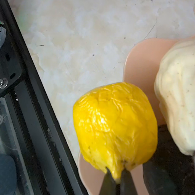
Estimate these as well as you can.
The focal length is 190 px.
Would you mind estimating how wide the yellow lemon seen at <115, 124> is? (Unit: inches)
1.8
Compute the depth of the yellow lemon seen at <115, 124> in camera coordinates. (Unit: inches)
3.8
